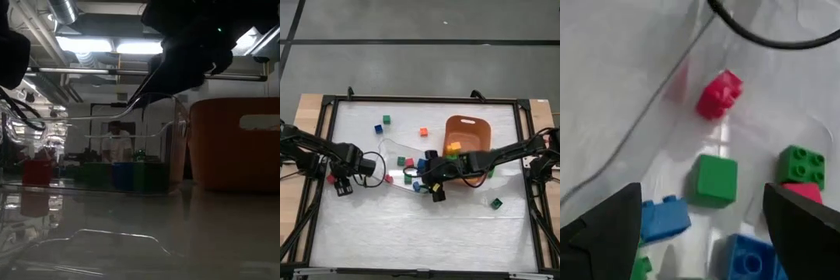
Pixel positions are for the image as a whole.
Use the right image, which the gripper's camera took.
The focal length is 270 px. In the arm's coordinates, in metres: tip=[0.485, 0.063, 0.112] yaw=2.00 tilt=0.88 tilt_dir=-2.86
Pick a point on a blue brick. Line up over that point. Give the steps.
Blue brick: at (664, 217)
Going straight down, the gripper lands at: (667, 241)
Gap right in the picture ~ -0.005 m
Gap up in the picture ~ 0.013 m
Picture right, in the arm's axes = (cos(yaw), sin(yaw)) = (cos(2.00), sin(2.00)) = (-0.416, 0.909)
Picture up, in the arm's axes = (-sin(yaw), cos(yaw)) = (-0.909, -0.416)
Move = gap right * picture right + gap up * picture up = -0.005 * (-0.416, 0.909) + 0.013 * (-0.909, -0.416) = (-0.010, -0.010) m
New position = tip + move = (0.485, 0.063) + (-0.010, -0.010) = (0.475, 0.053) m
Length of the move = sqrt((-0.010)**2 + (-0.010)**2) = 0.014 m
Lined up already (within 0.02 m)? 0.014 < 0.02, so yes
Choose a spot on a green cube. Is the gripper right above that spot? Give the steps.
Green cube: at (715, 179)
Going straight down, the gripper lands at: (667, 241)
Gap right in the picture ~ 0.034 m
Gap up in the picture ~ 0.046 m
Picture right, in the arm's axes = (cos(yaw), sin(yaw)) = (cos(2.00), sin(2.00)) = (-0.416, 0.909)
Picture up, in the arm's axes = (-sin(yaw), cos(yaw)) = (-0.909, -0.416)
Move = gap right * picture right + gap up * picture up = 0.034 * (-0.416, 0.909) + 0.046 * (-0.909, -0.416) = (-0.056, 0.012) m
New position = tip + move = (0.485, 0.063) + (-0.056, 0.012) = (0.429, 0.075) m
Length of the move = sqrt((-0.056)**2 + 0.012**2) = 0.057 m
Lined up (within 0.02 m)? 0.057 >= 0.02, so no
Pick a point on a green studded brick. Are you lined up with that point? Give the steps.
Green studded brick: at (802, 164)
Going straight down, the gripper lands at: (667, 241)
Gap right in the picture ~ 0.112 m
Gap up in the picture ~ 0.064 m
Picture right, in the arm's axes = (cos(yaw), sin(yaw)) = (cos(2.00), sin(2.00)) = (-0.416, 0.909)
Picture up, in the arm's axes = (-sin(yaw), cos(yaw)) = (-0.909, -0.416)
Move = gap right * picture right + gap up * picture up = 0.112 * (-0.416, 0.909) + 0.064 * (-0.909, -0.416) = (-0.105, 0.075) m
New position = tip + move = (0.485, 0.063) + (-0.105, 0.075) = (0.380, 0.138) m
Length of the move = sqrt((-0.105)**2 + 0.075**2) = 0.129 m
Lined up (within 0.02 m)? 0.129 >= 0.02, so no
